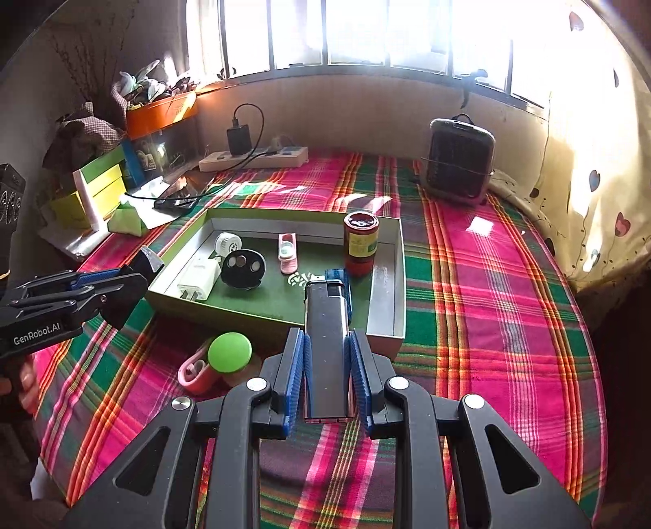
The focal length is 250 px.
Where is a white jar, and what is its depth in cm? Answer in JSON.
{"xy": [228, 243], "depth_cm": 25.6}
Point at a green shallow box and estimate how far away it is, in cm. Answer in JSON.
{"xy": [280, 309], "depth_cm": 22.0}
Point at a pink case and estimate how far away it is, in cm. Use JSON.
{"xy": [195, 372], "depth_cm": 16.2}
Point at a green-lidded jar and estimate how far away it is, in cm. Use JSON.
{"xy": [230, 352], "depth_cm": 15.8}
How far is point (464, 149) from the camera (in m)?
0.302
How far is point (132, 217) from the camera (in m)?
0.304
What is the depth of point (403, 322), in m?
0.168
